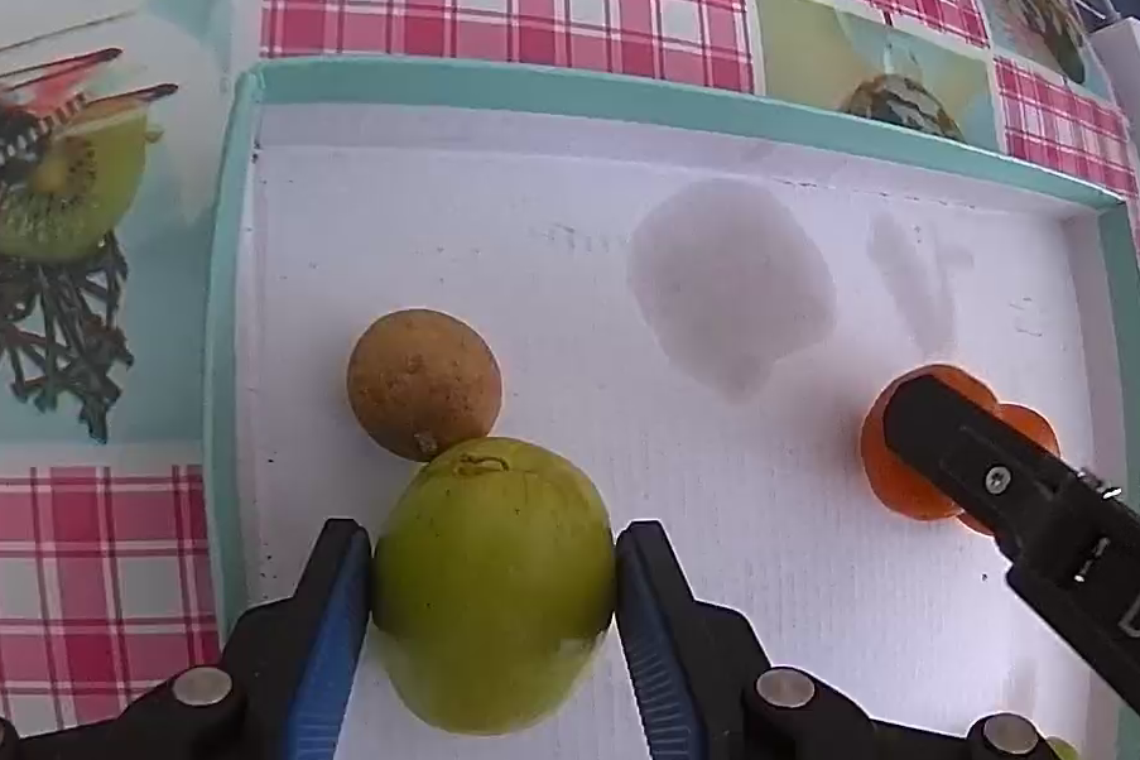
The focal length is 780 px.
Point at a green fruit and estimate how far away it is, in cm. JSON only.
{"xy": [494, 566], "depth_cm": 10.4}
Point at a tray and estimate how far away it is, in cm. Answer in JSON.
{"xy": [543, 207], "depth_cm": 15.8}
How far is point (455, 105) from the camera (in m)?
0.137
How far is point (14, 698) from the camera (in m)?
0.111
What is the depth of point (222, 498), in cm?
10.8
